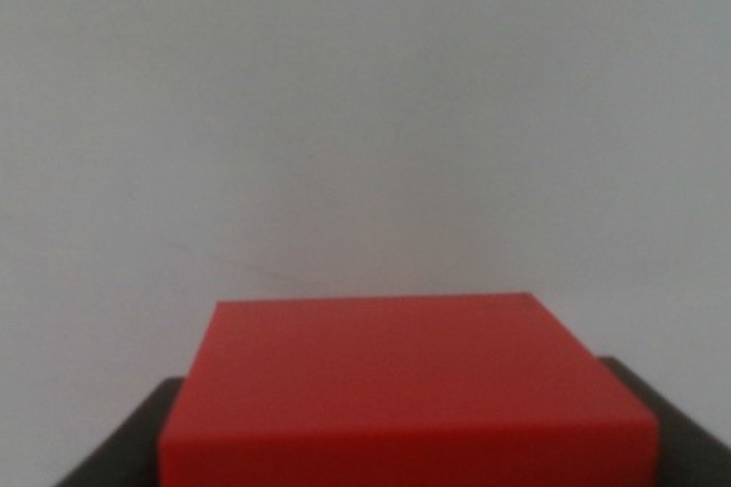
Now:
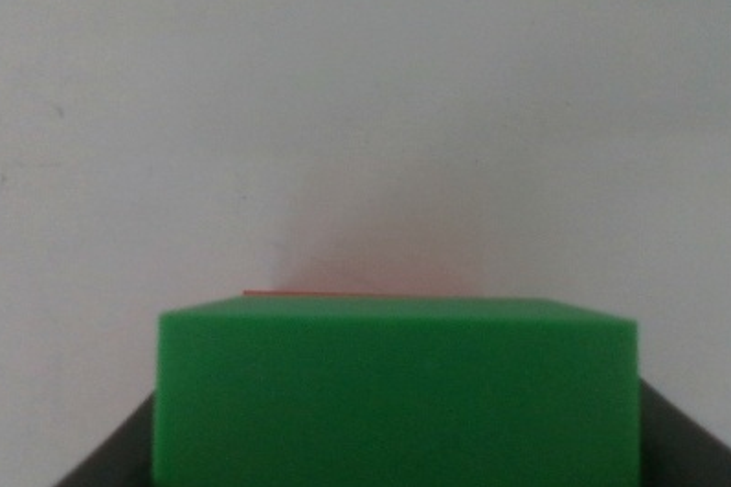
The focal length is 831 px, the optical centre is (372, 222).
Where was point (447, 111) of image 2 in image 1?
[381, 106]
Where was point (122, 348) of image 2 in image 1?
[48, 404]
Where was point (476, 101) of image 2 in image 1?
[412, 93]
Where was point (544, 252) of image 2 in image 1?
[493, 251]
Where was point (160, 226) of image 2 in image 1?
[73, 268]
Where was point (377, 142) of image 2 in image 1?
[307, 149]
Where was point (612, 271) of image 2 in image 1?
[562, 262]
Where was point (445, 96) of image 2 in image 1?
[378, 90]
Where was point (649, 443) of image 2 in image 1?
on the gripper
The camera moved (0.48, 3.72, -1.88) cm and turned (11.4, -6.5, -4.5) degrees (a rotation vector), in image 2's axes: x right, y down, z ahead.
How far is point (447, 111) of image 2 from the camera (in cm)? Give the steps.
Match in image 1: (381, 106)
Lens distortion: small
Without the rotation = (381, 106) rotated by (-11.4, 6.5, 4.5) degrees = (478, 277)
Disparity in y = 277 - 111 = 166 px
Pixels from centre = 277 - 222 = 55 px
Depth = (focal length * move down - pixels from centre * move ahead) / disparity = (831 * 3.72 - 55 * (-1.88)) / 166 = (3091.32 - (-103.4)) / 166 = 3194.72 / 166 = 19.2 cm
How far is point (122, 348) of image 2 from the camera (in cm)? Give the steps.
Match in image 1: (48, 404)
Lens distortion: small
Without the rotation = (48, 404) rotated by (-11.4, 6.5, 4.5) degrees = (116, 553)
Disparity in y = 553 - 348 = 205 px
Pixels from centre = 553 - 222 = 331 px
Depth = (focal length * move down - pixels from centre * move ahead) / disparity = (831 * 3.72 - 331 * (-1.88)) / 205 = (3091.32 - (-622.28)) / 205 = 3713.6 / 205 = 18.1 cm
